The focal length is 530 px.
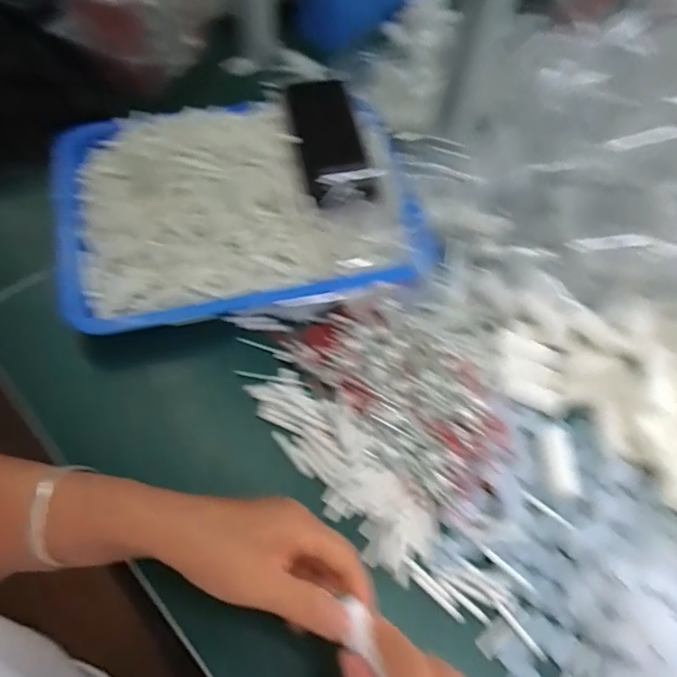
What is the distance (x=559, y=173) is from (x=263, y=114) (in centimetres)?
28.5

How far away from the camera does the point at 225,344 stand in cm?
45.2

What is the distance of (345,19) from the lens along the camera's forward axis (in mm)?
708

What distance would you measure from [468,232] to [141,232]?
0.294 m

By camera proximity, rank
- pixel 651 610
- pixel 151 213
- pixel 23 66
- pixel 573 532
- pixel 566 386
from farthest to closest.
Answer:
pixel 23 66 > pixel 151 213 > pixel 566 386 > pixel 573 532 > pixel 651 610

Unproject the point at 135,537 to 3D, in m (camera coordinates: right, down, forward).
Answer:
(-0.113, 0.111, 0.294)

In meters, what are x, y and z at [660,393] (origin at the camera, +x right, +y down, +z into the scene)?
(0.249, 0.043, 0.408)

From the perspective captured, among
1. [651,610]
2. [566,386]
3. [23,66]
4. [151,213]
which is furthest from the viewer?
[23,66]

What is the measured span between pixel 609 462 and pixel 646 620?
0.110 metres

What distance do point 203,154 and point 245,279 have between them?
131 millimetres

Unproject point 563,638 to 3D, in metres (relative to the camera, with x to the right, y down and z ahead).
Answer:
(0.148, 0.197, 0.347)

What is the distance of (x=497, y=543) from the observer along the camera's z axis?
1.223 ft

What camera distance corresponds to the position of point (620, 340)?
0.429 metres

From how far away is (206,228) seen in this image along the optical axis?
0.471 meters

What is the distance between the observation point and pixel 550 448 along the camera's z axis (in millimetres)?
414

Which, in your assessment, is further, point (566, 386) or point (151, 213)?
point (151, 213)

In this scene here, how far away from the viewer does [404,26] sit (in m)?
0.637

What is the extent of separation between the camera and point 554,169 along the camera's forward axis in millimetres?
483

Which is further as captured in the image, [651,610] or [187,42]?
[187,42]

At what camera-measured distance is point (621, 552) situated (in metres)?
0.363

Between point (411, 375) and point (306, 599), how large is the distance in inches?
7.42

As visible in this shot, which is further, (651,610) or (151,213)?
(151,213)

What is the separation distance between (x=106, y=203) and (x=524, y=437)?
1.374ft
